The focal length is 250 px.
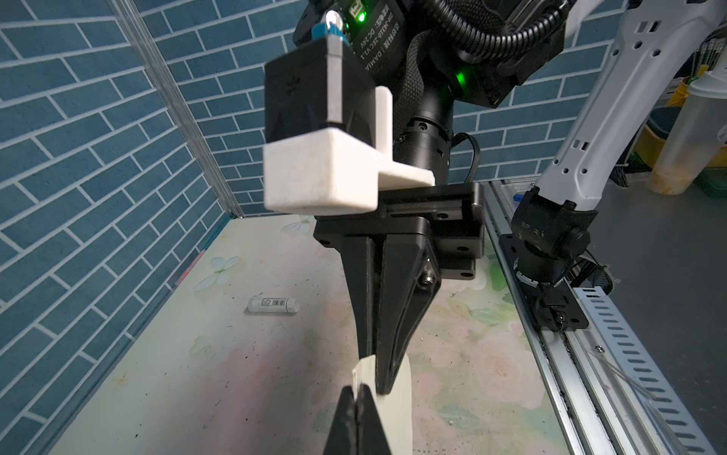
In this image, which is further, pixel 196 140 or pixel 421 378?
pixel 196 140

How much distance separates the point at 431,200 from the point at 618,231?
1.900 feet

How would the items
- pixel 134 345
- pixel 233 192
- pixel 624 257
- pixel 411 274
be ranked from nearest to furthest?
1. pixel 411 274
2. pixel 624 257
3. pixel 134 345
4. pixel 233 192

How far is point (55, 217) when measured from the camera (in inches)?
16.80

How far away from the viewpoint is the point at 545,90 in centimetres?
53.4

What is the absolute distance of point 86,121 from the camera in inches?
18.66

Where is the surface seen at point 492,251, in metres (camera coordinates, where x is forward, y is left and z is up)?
(0.509, -0.277, -0.005)

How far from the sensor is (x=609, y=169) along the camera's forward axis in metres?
0.305

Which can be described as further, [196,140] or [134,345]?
[196,140]

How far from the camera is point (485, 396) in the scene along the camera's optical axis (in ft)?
1.097

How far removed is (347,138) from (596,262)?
56.2cm

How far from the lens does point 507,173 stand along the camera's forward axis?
0.657 metres

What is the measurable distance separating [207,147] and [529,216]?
2.565 feet

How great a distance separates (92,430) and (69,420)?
0.088 meters

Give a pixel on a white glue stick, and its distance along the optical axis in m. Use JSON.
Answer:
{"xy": [273, 305], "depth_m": 0.482}

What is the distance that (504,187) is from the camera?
646 millimetres

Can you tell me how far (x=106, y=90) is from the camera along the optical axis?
1.669ft

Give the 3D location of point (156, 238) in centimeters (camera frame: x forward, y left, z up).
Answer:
(59.5, 46.1, 2.3)
